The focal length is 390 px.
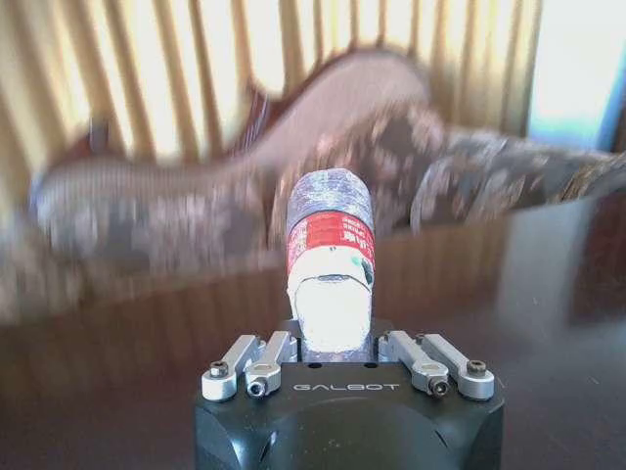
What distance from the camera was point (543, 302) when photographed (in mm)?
335

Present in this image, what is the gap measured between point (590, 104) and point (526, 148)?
861mm

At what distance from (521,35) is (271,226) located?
207.8 centimetres

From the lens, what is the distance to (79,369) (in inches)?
11.74

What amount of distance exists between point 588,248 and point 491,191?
75.0cm

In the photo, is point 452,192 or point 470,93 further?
point 470,93

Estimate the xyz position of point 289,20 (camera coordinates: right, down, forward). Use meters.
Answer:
(-0.127, -1.106, 1.923)

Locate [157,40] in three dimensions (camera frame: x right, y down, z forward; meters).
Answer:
(-0.716, -0.914, 1.752)

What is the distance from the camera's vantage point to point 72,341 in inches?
13.04

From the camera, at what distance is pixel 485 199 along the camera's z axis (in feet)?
3.73

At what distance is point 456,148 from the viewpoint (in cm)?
147.0

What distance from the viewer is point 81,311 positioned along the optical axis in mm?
373

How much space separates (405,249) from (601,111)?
1854 millimetres

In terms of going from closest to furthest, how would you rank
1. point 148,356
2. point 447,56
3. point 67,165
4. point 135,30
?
point 148,356
point 67,165
point 135,30
point 447,56

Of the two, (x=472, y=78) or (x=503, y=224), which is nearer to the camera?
(x=503, y=224)

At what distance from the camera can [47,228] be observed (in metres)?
1.20

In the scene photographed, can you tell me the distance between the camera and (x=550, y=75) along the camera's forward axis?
1945 millimetres

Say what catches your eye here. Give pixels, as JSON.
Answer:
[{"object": "bottle", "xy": [330, 263]}]
